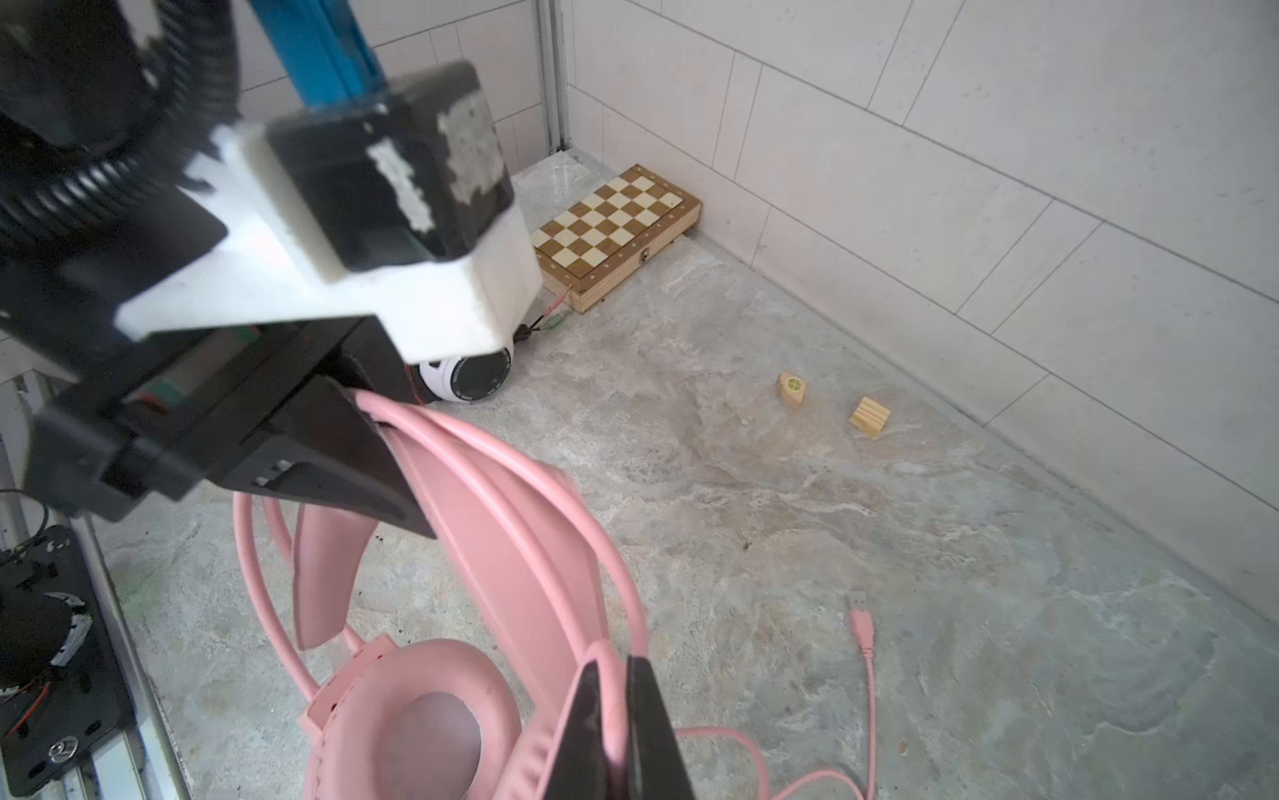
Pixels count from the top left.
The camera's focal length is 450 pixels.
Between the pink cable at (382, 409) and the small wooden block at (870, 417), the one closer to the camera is the pink cable.
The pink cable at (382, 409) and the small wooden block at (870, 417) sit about 0.477 meters from each other.
